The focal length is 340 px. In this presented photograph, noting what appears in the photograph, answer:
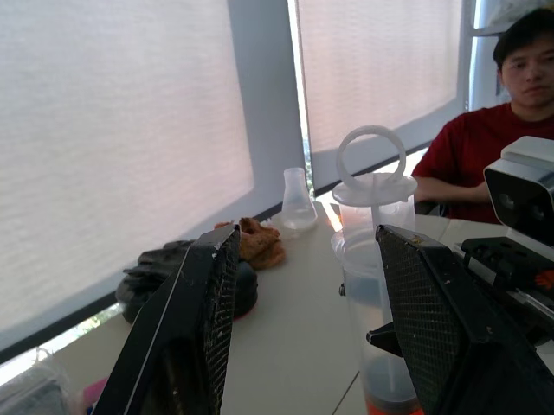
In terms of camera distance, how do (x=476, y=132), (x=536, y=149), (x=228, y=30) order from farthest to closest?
(x=476, y=132) → (x=228, y=30) → (x=536, y=149)

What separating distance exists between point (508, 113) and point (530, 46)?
7.50 inches

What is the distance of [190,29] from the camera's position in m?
0.818

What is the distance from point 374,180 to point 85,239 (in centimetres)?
70.1

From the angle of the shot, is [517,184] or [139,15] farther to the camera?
[139,15]

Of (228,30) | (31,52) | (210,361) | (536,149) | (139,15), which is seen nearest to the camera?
(210,361)

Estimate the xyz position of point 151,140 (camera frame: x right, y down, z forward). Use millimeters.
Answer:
(-287, -158, 794)

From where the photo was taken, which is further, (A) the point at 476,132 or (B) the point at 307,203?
(A) the point at 476,132

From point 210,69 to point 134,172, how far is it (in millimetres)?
333

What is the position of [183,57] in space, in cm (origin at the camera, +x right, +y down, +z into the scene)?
(-22.1, -36.4, 82.0)

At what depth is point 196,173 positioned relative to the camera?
0.900 meters

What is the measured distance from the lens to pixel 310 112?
120.5cm

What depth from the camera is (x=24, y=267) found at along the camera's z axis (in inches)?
25.02

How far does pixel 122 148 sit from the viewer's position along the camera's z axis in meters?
0.746

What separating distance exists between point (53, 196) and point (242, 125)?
516 millimetres

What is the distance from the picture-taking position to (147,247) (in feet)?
2.705

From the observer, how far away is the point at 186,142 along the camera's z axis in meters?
0.863

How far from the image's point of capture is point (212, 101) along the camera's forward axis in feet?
2.949

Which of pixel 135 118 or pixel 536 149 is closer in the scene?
pixel 536 149

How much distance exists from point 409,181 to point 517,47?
43.61 inches

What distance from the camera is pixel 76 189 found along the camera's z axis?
0.688 m

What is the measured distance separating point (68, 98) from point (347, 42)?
0.955 meters

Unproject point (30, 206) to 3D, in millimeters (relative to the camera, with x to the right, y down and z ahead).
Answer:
(-454, -5, 631)
